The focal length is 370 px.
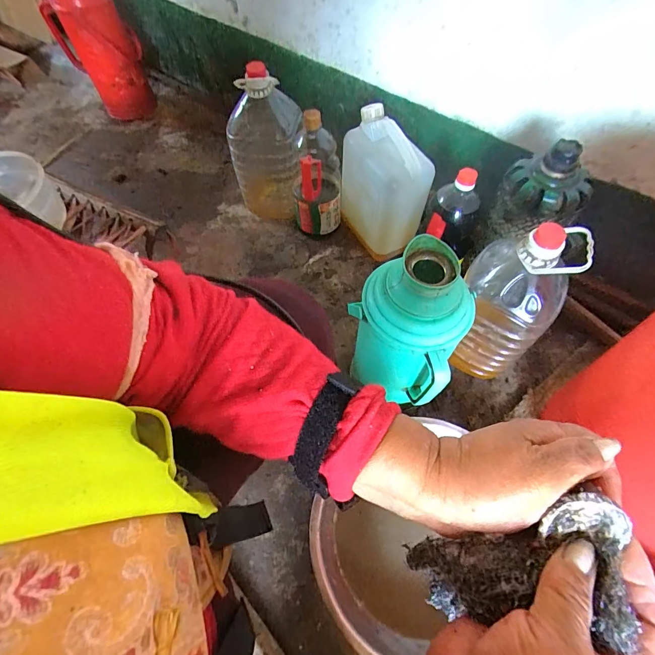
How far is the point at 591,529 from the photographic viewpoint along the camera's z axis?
19.2 cm

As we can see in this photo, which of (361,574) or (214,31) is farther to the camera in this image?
(214,31)

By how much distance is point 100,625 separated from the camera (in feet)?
0.406

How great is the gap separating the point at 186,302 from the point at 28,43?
1.706m

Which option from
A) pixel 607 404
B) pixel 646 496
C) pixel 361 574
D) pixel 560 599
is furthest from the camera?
pixel 361 574

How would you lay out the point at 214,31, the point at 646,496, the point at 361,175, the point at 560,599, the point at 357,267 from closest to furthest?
the point at 560,599
the point at 646,496
the point at 361,175
the point at 357,267
the point at 214,31

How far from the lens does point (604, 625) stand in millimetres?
173

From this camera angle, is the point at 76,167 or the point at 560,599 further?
the point at 76,167

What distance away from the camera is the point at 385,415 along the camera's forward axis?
228 mm

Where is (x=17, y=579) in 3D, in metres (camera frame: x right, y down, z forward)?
(-0.099, 0.080, 0.118)

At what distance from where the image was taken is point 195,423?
243mm

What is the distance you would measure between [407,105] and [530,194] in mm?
439

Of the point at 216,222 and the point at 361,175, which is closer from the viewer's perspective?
the point at 361,175

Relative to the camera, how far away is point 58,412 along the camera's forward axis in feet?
0.477

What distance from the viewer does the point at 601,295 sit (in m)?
0.805

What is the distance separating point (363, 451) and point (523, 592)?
105mm

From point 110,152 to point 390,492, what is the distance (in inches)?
47.91

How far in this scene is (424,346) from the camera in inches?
18.81

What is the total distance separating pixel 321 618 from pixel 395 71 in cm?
111.2

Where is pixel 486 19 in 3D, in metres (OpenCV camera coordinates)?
(0.327, -0.632, 0.759)

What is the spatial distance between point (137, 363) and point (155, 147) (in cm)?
114.3

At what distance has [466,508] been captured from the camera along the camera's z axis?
198mm

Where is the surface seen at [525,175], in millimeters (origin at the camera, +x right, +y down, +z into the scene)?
(325, -249, 606)
